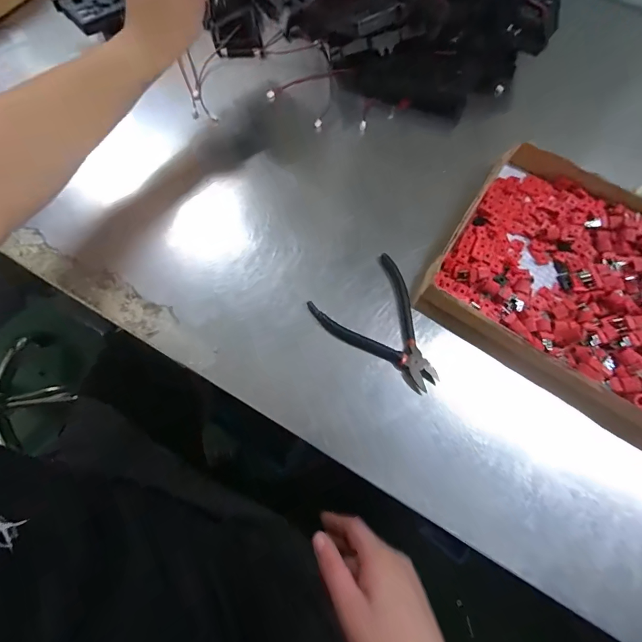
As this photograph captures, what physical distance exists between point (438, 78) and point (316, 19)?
199 mm

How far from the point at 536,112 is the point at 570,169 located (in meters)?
0.370

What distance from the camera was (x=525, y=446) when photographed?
0.662 m

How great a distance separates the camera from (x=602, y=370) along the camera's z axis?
36.5 cm

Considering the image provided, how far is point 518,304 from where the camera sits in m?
0.400

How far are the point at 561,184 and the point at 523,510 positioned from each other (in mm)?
368

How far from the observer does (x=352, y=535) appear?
363 millimetres

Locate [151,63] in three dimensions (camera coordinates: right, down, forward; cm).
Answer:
(-17.1, -25.9, 38.4)

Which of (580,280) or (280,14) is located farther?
(280,14)

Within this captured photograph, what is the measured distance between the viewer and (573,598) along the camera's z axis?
332mm

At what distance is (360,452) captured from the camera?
1.196 feet

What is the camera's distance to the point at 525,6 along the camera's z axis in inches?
19.99

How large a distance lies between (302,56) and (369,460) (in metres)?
0.526

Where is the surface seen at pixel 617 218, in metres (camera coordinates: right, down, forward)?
(0.334, -0.115, 0.430)

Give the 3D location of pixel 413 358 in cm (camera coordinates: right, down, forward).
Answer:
(9.4, 3.9, 38.8)

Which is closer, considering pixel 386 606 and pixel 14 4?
pixel 386 606

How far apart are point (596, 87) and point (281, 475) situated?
0.928 meters

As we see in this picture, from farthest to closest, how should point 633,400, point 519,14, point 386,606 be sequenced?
point 519,14
point 633,400
point 386,606

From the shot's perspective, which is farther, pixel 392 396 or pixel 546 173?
pixel 546 173

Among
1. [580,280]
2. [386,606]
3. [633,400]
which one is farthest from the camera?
[580,280]

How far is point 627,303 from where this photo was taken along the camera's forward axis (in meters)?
0.397

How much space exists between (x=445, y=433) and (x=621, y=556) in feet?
0.621

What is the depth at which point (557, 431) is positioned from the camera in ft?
2.102
